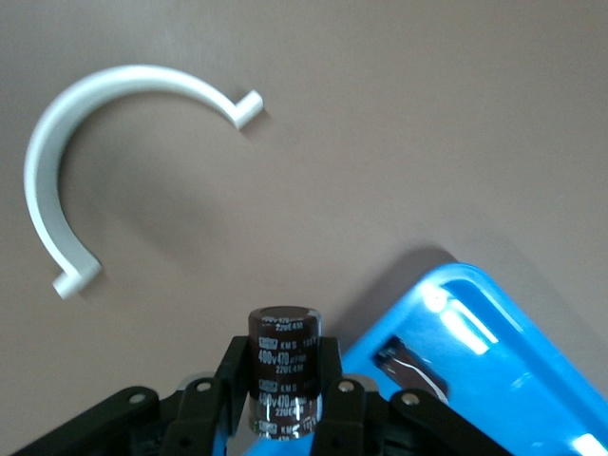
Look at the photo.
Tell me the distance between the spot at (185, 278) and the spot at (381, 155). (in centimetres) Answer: roughly 18 cm
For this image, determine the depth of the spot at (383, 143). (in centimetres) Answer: 29 cm.
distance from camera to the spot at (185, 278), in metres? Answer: It's 0.29 m away.
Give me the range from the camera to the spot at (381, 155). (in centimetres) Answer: Around 29 cm.
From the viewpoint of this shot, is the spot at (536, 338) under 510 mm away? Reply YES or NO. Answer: YES
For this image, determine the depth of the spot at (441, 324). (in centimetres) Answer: 31 cm.
